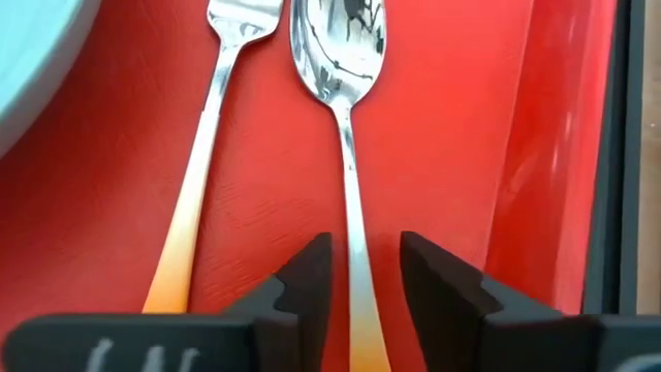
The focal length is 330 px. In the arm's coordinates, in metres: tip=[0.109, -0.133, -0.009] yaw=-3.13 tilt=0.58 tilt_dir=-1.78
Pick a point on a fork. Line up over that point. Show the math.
Fork: at (208, 146)
Spot straight below the gripper: (364, 243)
Gap right in the picture ≈ -0.051 m
Gap up in the picture ≈ 0.031 m
Picture right, in the arm's axes = (cos(yaw), sin(yaw)) = (cos(-3.13), sin(-3.13)) = (-1.000, -0.012)
Picture up, in the arm's axes = (-sin(yaw), cos(yaw)) = (0.012, -1.000)
Move = gap right × picture right + gap up × picture up = -0.051 × (-1.000, -0.012) + 0.031 × (0.012, -1.000) = (0.051, -0.030) m
Target = tip + move = (0.109, -0.133) + (0.051, -0.030) = (0.160, -0.163) m
Length of the move = √(0.051² + (-0.030)²) = 0.059 m
Lined up before moving (within 0.02 m)? 0.059 ≥ 0.02, so no
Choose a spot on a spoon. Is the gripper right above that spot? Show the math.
Spoon: at (346, 124)
Spot straight below the gripper: (364, 243)
Gap right in the picture ≈ -0.006 m
Gap up in the picture ≈ 0.041 m
Picture right, in the arm's axes = (cos(yaw), sin(yaw)) = (cos(-3.13), sin(-3.13)) = (-1.000, -0.012)
Picture up, in the arm's axes = (-sin(yaw), cos(yaw)) = (0.012, -1.000)
Move = gap right × picture right + gap up × picture up = -0.006 × (-1.000, -0.012) + 0.041 × (0.012, -1.000) = (0.006, -0.041) m
Target = tip + move = (0.109, -0.133) + (0.006, -0.041) = (0.115, -0.174) m
Length of the move = √(0.006² + (-0.041)²) = 0.041 m
Lined up (within 0.02 m)? 0.041 ≥ 0.02, so no
